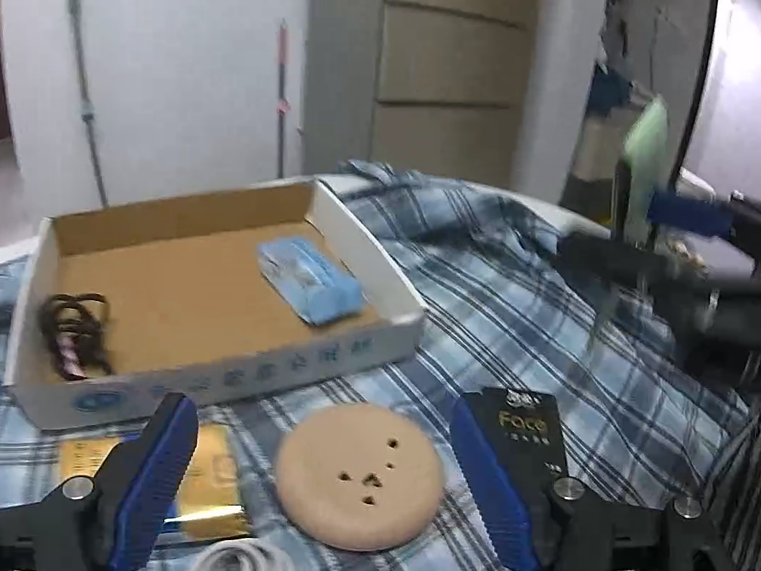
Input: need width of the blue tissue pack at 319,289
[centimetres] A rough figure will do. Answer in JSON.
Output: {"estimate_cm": 4}
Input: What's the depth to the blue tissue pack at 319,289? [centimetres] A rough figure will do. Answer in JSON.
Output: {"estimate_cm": 28}
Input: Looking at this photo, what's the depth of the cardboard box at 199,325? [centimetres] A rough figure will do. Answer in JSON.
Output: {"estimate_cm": 28}
